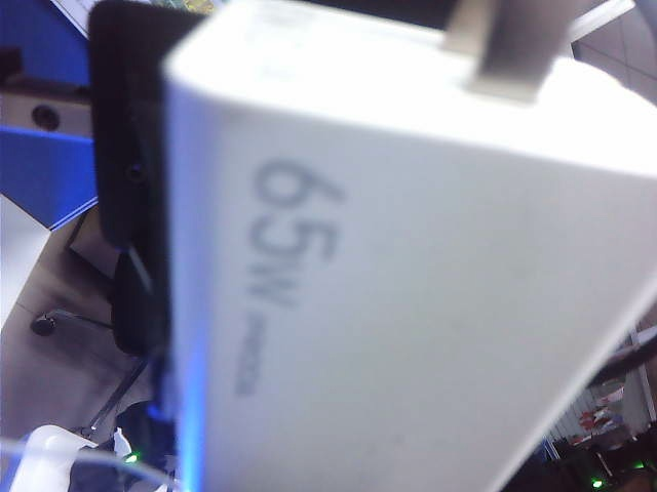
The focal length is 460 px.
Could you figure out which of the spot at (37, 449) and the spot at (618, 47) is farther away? spot at (618, 47)
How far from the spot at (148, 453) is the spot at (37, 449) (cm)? 12.2
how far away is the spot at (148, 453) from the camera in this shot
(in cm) 54.9
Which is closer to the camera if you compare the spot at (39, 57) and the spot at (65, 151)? spot at (39, 57)
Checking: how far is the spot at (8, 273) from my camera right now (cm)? 57.6
